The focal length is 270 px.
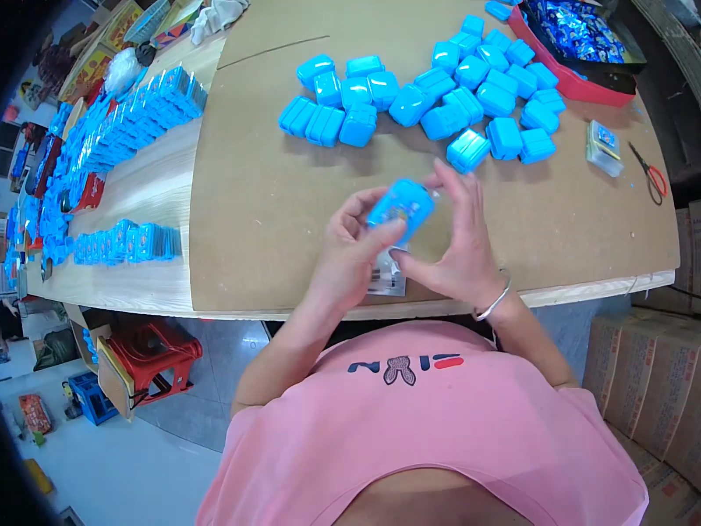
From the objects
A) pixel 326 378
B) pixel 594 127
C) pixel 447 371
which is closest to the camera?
pixel 447 371

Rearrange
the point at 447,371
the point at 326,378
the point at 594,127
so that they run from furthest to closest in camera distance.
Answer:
the point at 594,127 > the point at 326,378 > the point at 447,371

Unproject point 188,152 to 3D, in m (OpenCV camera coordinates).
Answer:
(-0.333, -0.215, 0.436)

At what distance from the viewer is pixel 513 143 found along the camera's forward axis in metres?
0.301

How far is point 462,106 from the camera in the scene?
0.319 m

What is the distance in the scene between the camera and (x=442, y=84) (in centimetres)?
32.2

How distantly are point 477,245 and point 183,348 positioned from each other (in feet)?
4.486

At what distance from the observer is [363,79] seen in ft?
1.110

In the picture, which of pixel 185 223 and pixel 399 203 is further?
pixel 185 223

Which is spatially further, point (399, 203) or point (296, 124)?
point (296, 124)

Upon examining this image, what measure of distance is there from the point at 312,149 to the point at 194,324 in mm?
1339

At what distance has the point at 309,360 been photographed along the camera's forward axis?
293 millimetres

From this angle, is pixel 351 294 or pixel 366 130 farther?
pixel 366 130

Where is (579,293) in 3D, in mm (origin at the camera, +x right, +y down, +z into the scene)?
(368, 51, 320)

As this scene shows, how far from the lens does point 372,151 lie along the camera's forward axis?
14.78 inches

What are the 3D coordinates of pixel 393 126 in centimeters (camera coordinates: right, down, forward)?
(6.1, -21.2, 37.8)

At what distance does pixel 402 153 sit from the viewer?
0.370 meters

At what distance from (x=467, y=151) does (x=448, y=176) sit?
0.522ft

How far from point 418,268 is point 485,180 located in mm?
209

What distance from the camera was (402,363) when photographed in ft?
0.847

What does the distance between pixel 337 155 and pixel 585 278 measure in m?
0.447

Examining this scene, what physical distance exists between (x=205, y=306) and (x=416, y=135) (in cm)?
44.7

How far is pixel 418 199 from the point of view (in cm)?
23.4
